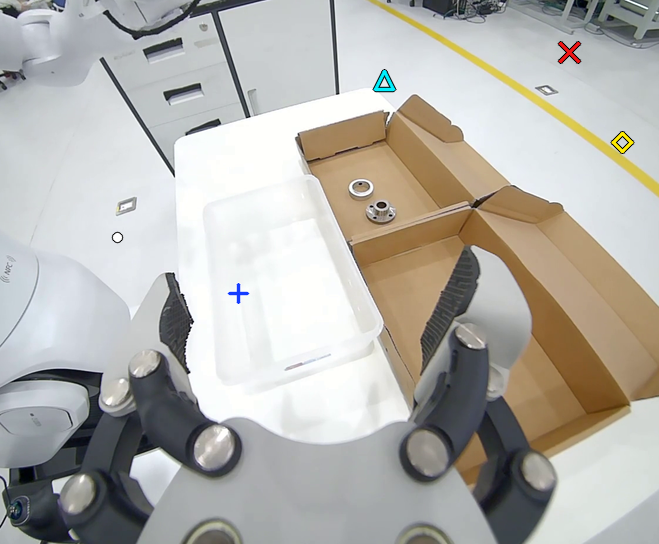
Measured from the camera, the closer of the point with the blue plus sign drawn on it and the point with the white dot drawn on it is the point with the blue plus sign drawn on it.
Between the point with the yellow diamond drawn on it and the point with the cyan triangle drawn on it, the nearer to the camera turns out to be the point with the yellow diamond drawn on it.
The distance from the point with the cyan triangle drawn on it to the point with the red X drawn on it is 1.68 m.
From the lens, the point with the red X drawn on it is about 2.17 m away.
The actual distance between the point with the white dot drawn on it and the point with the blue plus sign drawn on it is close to 1.35 m.
